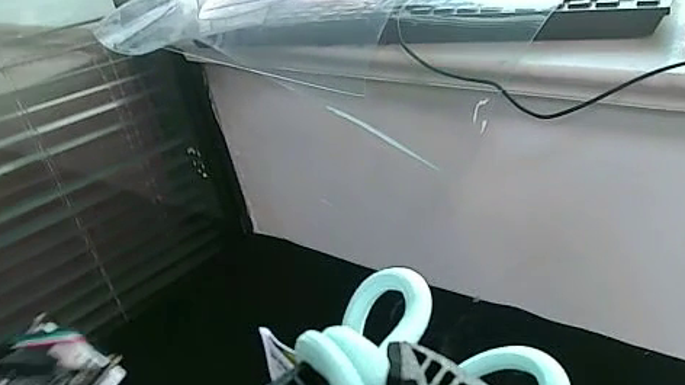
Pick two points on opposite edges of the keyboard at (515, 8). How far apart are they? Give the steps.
Real span ≈ 33.3 cm
Edges: (269, 16), (671, 4)
Span in the image = √((671 − 269)² + (16 − 4)²) = 402 px
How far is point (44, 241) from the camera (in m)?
0.67
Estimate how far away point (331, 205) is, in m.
0.75
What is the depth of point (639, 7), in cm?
45.6
